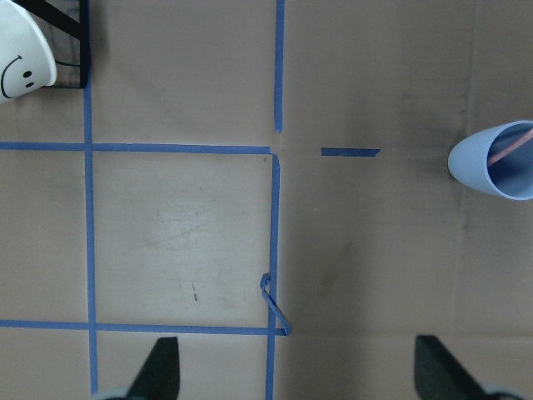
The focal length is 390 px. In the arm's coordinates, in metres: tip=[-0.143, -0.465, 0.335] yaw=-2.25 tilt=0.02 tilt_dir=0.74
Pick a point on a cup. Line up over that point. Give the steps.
Cup: pixel (500, 162)
Going straight down, the gripper lands at: (283, 219)
Gap right in the image ≈ 0.265 m
Gap up in the image ≈ 0.068 m
Image right, in the arm's axes = (cos(yaw), sin(yaw)) = (cos(-2.25), sin(-2.25)) = (-0.628, -0.778)
Image up, in the arm's axes = (-sin(yaw), cos(yaw)) = (0.778, -0.628)
Move = gap right × image right + gap up × image up = 0.265 × (-0.628, -0.778) + 0.068 × (0.778, -0.628) = (-0.114, -0.249) m
Goal = tip + move = (-0.143, -0.465) + (-0.114, -0.249) = (-0.257, -0.714) m
Length of the move = √((-0.114)² + (-0.249)²) = 0.274 m
Lined up to begin with (within 0.02 m)? 0.274 ≥ 0.02, so no
